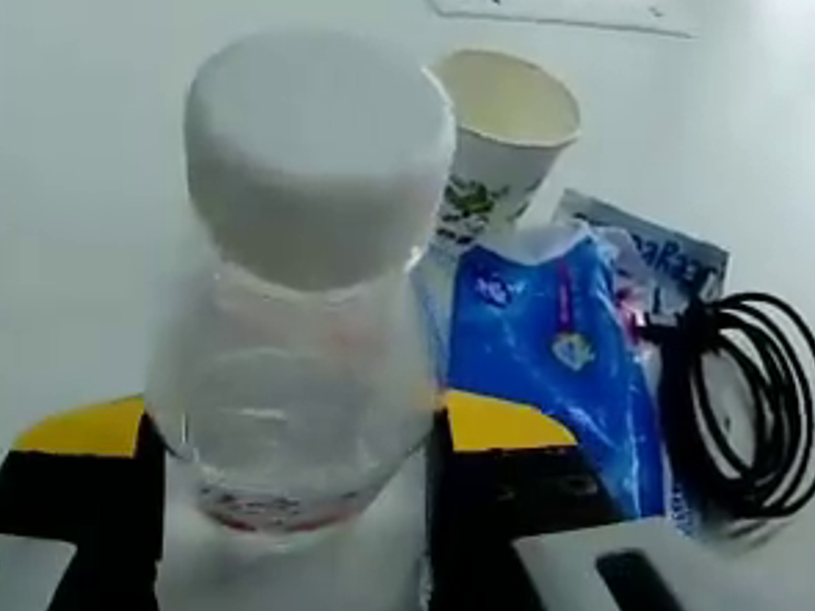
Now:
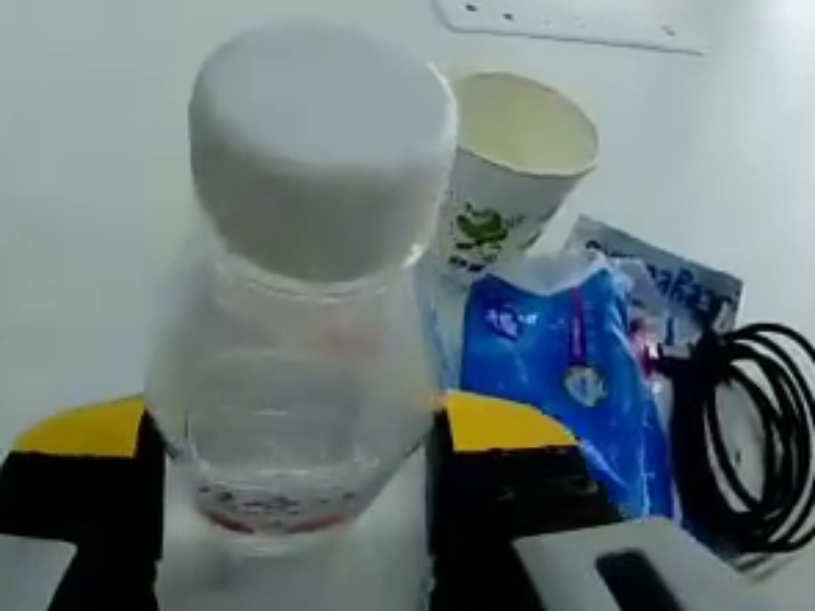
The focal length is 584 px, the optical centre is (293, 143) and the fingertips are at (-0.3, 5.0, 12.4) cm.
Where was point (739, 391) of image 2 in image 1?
[726, 359]
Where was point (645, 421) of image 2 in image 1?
[632, 385]
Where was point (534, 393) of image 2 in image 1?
[522, 358]
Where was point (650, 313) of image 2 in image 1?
[637, 283]
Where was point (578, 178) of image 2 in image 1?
[561, 148]
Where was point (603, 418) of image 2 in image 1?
[591, 382]
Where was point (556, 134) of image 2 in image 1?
[541, 108]
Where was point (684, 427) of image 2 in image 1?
[672, 392]
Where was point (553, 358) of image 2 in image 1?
[541, 324]
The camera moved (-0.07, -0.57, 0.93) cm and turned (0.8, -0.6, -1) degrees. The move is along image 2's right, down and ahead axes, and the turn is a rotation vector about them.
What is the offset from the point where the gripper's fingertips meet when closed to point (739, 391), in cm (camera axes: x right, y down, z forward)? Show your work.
Match in image 1: (726, 359)
Lens distortion: too large to triangulate
Estimated depth ≈ 20.3 cm
Right of the camera ≈ 21.7 cm
Down from the camera ≈ 12.1 cm
Offset = (right, down, depth) - fingertips = (21.7, 12.1, 20.3) - (-0.3, 5.0, 12.4) = (22.0, 7.1, 7.9) cm
Is that point where the fingertips would close? no
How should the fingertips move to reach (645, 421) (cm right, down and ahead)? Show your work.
Match in image 1: (632, 385)
Lens distortion: too large to triangulate
Estimated depth ≈ 16.5 cm
Right of the camera ≈ 12.7 cm
Down from the camera ≈ 10.0 cm
Offset = (right, down, depth) - fingertips = (12.7, 10.0, 16.5) - (-0.3, 5.0, 12.4) = (13.0, 5.0, 4.1) cm
Is that point where the fingertips would close? no
